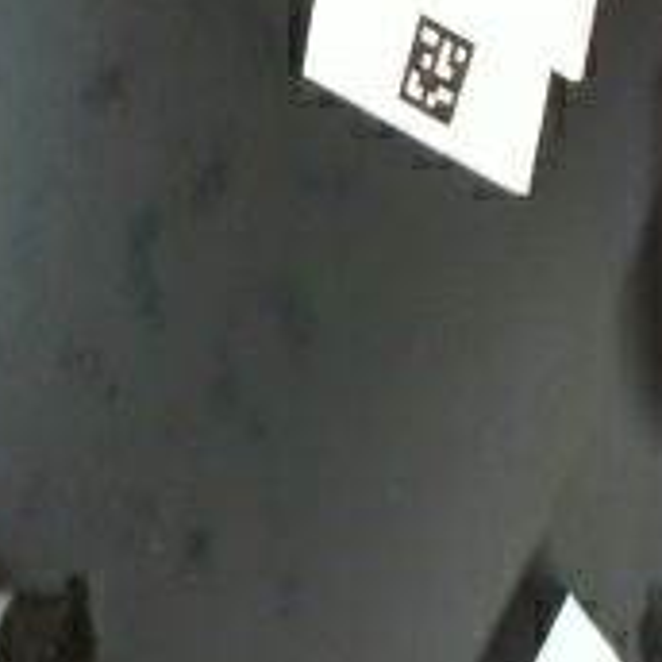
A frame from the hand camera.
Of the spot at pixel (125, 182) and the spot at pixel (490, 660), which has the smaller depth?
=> The spot at pixel (125, 182).
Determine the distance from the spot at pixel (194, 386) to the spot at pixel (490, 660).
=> About 5.2 inches.
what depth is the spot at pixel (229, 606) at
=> About 9.1 inches.
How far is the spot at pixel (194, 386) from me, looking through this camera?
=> About 8.8 inches.
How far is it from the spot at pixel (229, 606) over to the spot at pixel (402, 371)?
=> About 3.3 inches.
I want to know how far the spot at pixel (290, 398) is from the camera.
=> About 9.0 inches.
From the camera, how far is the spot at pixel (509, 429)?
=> About 9.5 inches.
